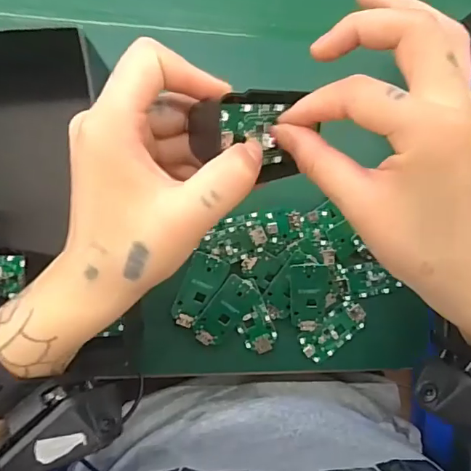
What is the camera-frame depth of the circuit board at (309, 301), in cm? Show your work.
Edge pixels: (309, 264), (309, 329)
Real span parallel to the image plane ≈ 5.7 cm
Span in the image = 329 - 264 = 65 px
Focal length ≈ 460 px
Distance = focal length · real span / span in the image = 460 · 5.7 / 65 = 40.3 cm
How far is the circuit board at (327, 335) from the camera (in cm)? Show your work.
Edge pixels: (303, 353), (363, 308)
Real span parallel to the image plane ≈ 6.7 cm
Span in the image = √((363 - 303)² + (353 - 308)²) = 75 px
Distance = focal length · real span / span in the image = 460 · 6.7 / 75 = 41.1 cm
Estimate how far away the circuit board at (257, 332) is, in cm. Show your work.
Edge pixels: (252, 307), (272, 349)
Real span parallel to the image plane ≈ 4.1 cm
Span in the image = √((272 - 252)² + (349 - 307)²) = 47 px
Distance = focal length · real span / span in the image = 460 · 4.1 / 47 = 40.1 cm
